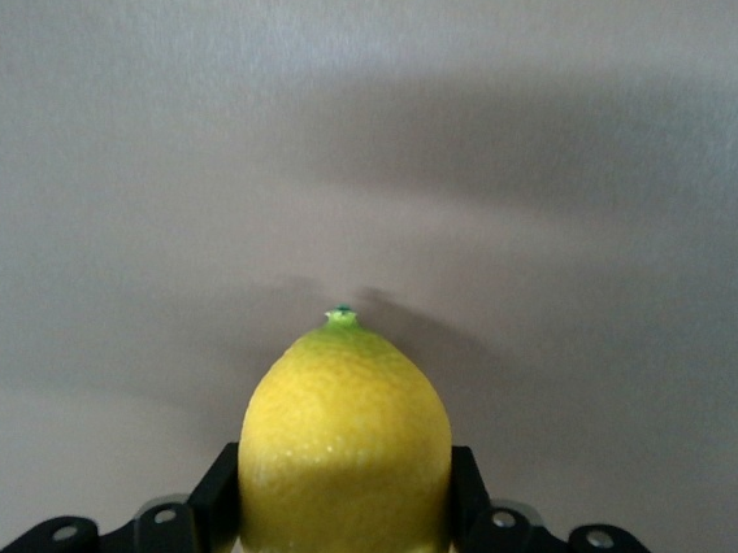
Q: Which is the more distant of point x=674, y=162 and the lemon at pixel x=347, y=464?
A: point x=674, y=162
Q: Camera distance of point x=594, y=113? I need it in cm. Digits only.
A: 14.5
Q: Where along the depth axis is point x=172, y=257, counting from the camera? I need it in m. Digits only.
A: 0.175
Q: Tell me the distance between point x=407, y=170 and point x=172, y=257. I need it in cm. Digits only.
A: 8.6
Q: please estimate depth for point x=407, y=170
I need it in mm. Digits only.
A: 156
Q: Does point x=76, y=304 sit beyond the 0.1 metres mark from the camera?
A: yes
